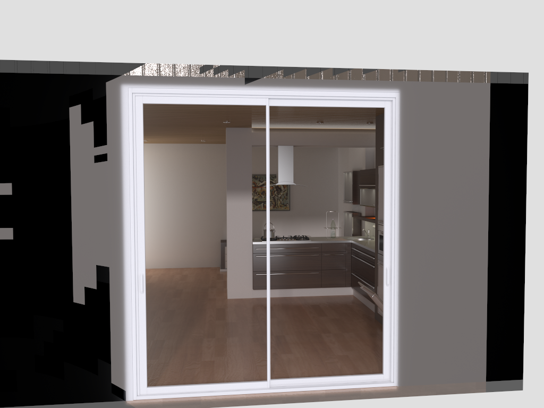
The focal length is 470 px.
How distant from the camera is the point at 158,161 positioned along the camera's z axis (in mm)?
10136

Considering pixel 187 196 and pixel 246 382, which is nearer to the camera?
pixel 246 382

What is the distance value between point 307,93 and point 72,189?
2.10 meters

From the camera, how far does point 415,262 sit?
4178 mm

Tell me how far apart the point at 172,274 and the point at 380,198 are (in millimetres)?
5029

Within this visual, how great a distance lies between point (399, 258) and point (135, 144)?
97.5 inches

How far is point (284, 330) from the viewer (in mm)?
5826

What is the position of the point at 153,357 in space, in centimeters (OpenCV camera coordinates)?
(-124, 161, 493)

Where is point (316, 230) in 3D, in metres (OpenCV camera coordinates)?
(1.00, 0.59, 10.58)

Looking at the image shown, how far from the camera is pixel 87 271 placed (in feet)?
12.7

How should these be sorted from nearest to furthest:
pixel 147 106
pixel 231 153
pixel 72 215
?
1. pixel 72 215
2. pixel 147 106
3. pixel 231 153

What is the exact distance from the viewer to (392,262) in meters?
4.18

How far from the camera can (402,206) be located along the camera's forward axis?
415 centimetres

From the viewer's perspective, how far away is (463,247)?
4222mm

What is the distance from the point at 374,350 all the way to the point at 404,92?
2.75 m

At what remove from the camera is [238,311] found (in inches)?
266

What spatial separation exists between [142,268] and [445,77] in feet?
10.1

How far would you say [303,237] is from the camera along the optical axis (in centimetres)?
759

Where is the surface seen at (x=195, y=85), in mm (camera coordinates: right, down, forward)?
(-636, -984, 3906)

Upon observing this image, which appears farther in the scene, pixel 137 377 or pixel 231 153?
pixel 231 153

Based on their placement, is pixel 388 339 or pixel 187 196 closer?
pixel 388 339

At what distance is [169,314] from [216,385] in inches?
107

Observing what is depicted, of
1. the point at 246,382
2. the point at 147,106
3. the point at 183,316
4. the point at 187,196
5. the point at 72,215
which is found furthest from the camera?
the point at 187,196
